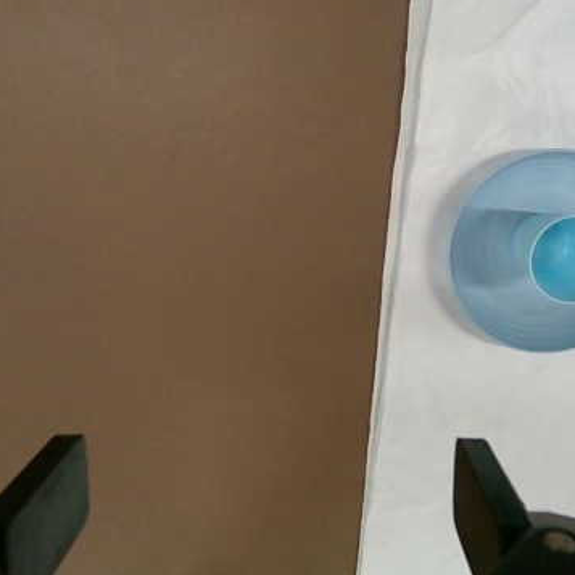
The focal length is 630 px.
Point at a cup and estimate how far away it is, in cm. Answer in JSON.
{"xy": [572, 258], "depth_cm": 56.9}
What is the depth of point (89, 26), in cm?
58.1
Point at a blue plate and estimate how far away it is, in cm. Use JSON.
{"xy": [492, 281], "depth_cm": 61.0}
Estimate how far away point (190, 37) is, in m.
0.582
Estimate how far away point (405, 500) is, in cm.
66.3
